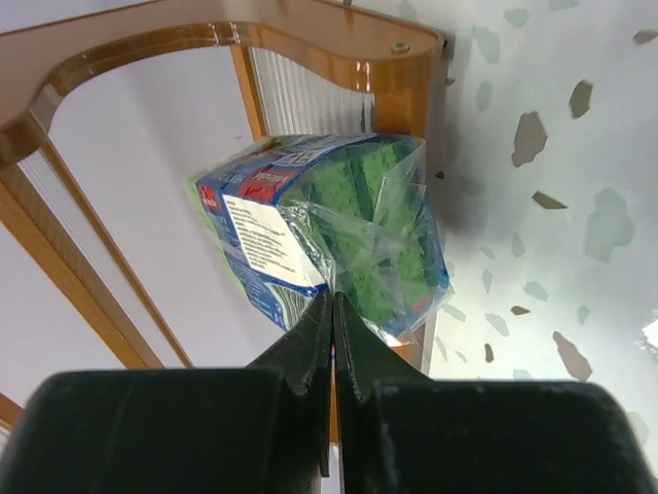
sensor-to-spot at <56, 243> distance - 14.4 cm.
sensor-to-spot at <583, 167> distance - 12.3 cm.
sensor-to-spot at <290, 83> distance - 27.4 cm.
